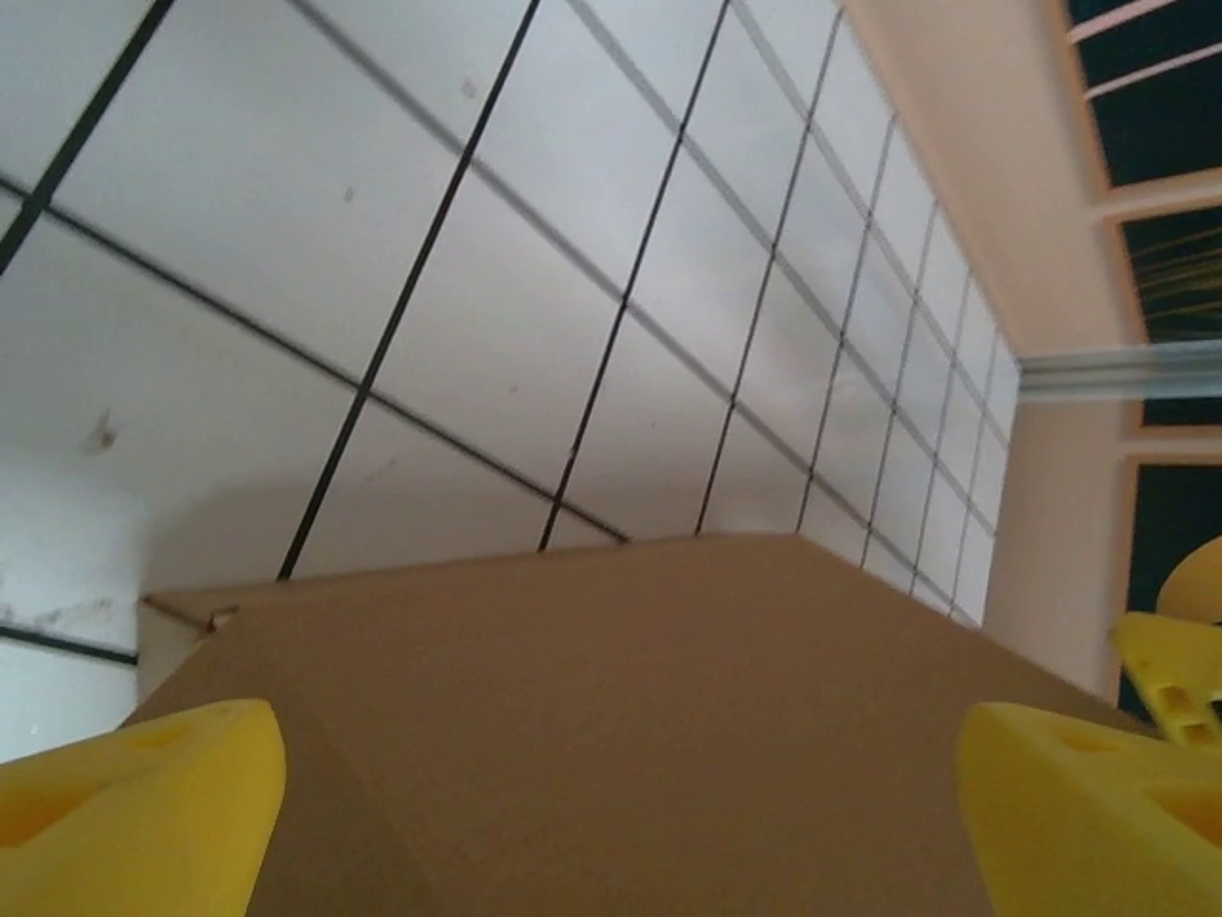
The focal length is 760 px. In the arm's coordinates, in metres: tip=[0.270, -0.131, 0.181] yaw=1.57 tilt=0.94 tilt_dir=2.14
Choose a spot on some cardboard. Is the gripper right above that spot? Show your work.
Cardboard: at (711, 725)
Spot straight below the gripper: (144, 583)
Error right in the picture ≈ 0.092 m
Error up in the picture ≈ -0.034 m
Picture right, in the arm's axes = (cos(yaw), sin(yaw)) = (cos(1.57), sin(1.57)) = (0.001, 1.000)
Picture up, in the arm's axes = (-sin(yaw), cos(yaw)) = (-1.000, 0.001)
Move = error right × picture right + error up × picture up = 0.092 × (0.001, 1.000) + (-0.034) × (-1.000, 0.001) = (0.034, 0.092) m
Target = tip + move = (0.270, -0.131) + (0.034, 0.092) = (0.304, -0.039) m
Distance to move = √(0.034² + 0.092²) = 0.098 m
Lined up (within 0.02 m)? 0.098 ≥ 0.02, so no
